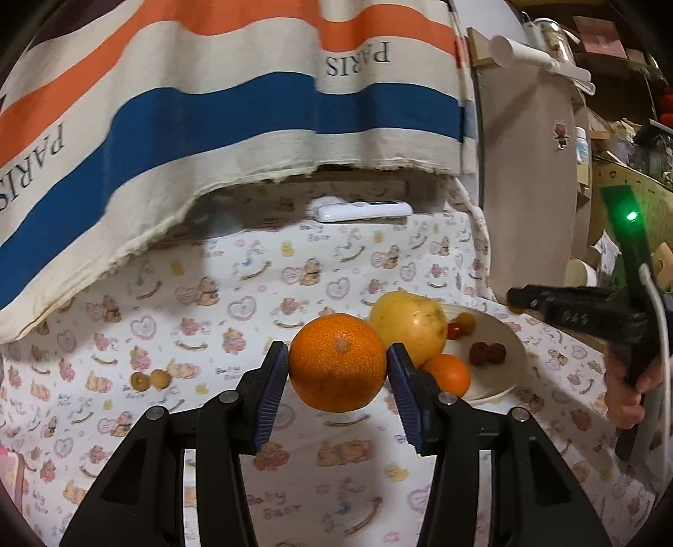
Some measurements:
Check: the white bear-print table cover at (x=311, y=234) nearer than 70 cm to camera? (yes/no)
yes

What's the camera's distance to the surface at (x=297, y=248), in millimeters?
307 mm

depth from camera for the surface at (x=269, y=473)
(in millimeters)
155 mm

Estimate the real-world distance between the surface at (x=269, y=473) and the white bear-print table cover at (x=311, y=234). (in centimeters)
26 cm

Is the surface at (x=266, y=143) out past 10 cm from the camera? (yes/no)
yes

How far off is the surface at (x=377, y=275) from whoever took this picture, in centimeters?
38 cm

